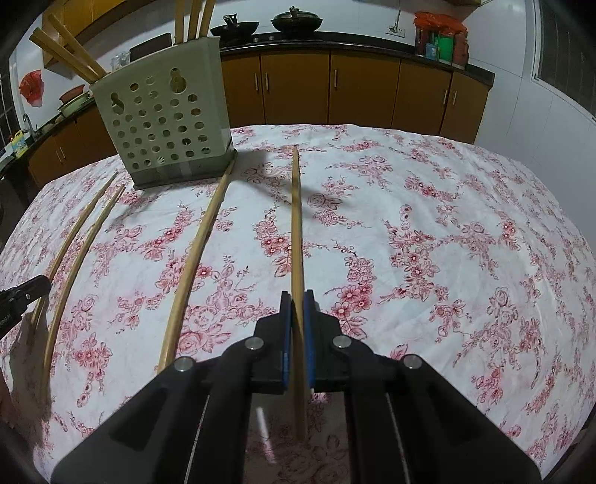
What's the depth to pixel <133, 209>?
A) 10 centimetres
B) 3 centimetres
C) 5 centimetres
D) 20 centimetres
D)
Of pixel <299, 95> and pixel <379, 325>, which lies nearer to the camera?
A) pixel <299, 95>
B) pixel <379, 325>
B)
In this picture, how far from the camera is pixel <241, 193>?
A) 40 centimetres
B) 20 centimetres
B)
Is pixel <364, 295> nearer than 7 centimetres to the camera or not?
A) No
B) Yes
A)
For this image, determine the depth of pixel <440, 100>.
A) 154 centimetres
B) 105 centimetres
B)
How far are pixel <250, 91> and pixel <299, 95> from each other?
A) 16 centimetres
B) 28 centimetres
B)
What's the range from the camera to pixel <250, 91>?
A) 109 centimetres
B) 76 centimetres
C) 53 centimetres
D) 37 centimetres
A)
